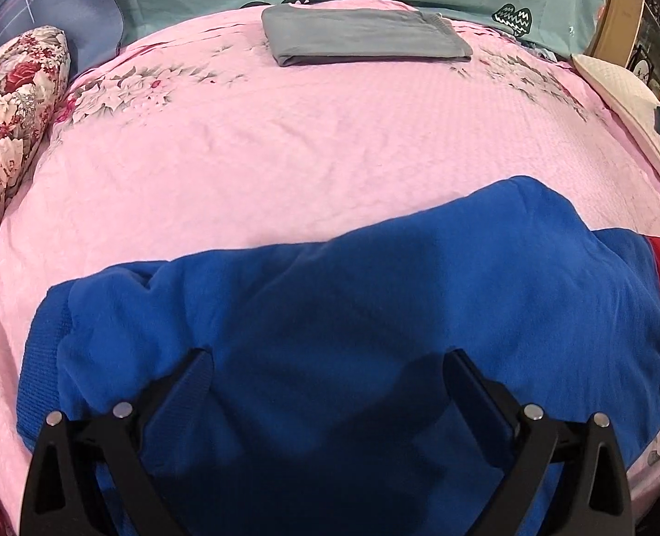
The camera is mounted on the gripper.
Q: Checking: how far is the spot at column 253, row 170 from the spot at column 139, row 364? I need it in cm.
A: around 13.2 cm
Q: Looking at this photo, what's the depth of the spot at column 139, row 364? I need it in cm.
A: around 9.0 cm
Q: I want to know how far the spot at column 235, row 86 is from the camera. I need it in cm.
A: around 22.7 cm
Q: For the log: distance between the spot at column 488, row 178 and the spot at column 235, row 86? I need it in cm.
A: around 24.2 cm
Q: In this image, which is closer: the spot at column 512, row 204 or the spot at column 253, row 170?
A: the spot at column 512, row 204
